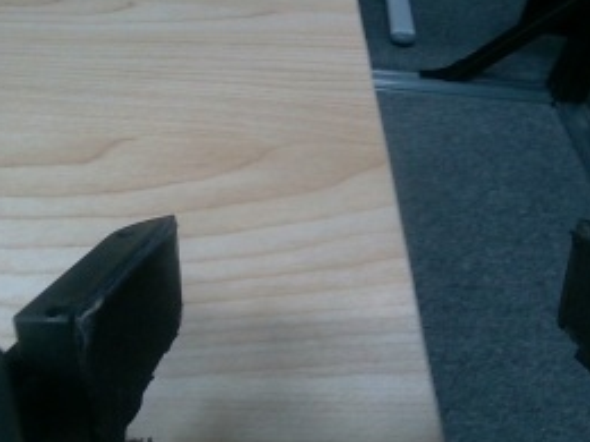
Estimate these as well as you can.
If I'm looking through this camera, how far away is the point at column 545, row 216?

39.7 inches

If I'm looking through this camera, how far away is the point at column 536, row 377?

30.5 inches

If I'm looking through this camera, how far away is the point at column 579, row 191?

41.8 inches

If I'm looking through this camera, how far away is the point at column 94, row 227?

5.8 inches

